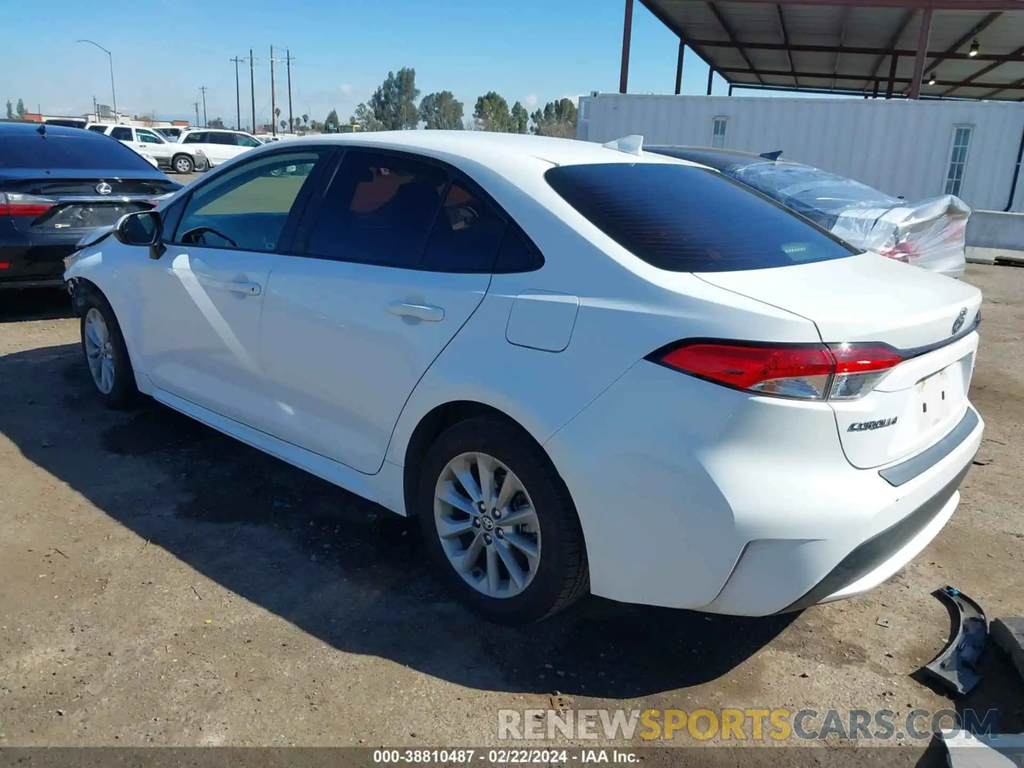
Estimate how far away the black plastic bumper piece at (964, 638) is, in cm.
276.6
